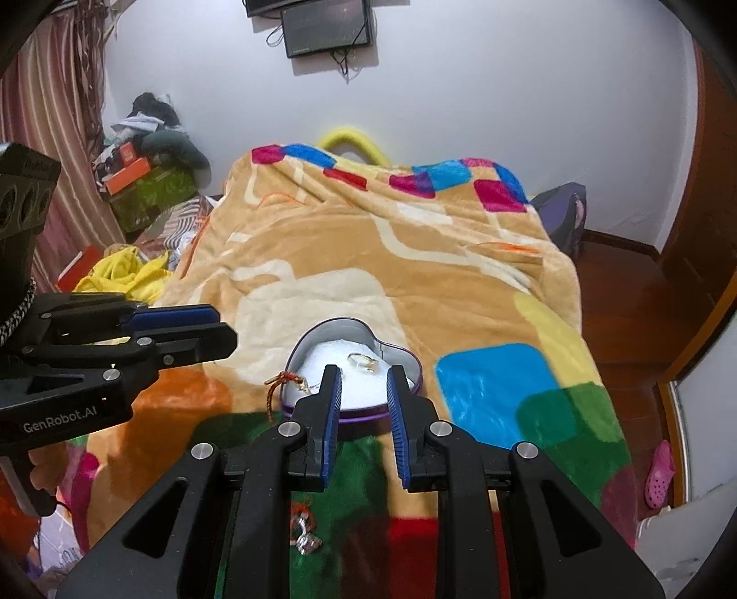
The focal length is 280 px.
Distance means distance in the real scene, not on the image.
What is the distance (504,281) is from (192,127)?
184.4 centimetres

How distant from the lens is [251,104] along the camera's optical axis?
1.151 meters

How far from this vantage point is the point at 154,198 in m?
1.223

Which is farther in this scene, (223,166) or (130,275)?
(223,166)

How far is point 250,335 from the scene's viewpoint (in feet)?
0.897

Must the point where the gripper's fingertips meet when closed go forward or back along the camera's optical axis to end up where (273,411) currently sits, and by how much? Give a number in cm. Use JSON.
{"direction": "forward", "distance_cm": 7.7}

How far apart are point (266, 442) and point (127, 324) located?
0.105m

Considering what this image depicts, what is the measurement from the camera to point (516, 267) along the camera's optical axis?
0.381 metres

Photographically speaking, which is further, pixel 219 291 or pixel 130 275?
pixel 130 275

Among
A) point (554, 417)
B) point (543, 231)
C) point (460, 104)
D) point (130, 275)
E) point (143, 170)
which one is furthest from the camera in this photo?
point (143, 170)

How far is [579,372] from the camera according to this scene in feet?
0.664

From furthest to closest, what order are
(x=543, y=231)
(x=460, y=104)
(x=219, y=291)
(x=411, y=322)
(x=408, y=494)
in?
(x=460, y=104) → (x=543, y=231) → (x=219, y=291) → (x=411, y=322) → (x=408, y=494)

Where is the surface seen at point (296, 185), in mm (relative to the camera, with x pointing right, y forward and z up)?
(-137, 583, 264)

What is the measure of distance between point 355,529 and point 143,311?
17.4 centimetres

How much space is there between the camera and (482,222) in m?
0.525

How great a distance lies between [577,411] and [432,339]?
0.150 m

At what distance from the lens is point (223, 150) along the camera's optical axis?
136.7 centimetres

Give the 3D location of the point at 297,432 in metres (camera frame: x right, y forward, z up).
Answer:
(-0.018, 0.076, -0.037)

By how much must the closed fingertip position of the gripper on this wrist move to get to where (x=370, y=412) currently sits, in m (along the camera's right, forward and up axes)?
(0.006, 0.040, -0.030)

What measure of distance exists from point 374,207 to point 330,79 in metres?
1.002

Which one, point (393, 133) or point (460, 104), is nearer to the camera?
point (460, 104)

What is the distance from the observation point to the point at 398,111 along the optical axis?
3.574 ft

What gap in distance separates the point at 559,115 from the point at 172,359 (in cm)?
157.1

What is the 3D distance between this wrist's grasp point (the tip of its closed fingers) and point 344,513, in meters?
0.096

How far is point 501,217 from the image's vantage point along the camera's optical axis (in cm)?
52.0

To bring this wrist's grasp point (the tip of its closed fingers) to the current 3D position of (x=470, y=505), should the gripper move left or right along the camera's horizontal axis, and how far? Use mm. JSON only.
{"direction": "right", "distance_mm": 24}

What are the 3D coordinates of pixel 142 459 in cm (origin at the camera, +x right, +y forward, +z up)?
(-16.5, 14.5, -11.7)
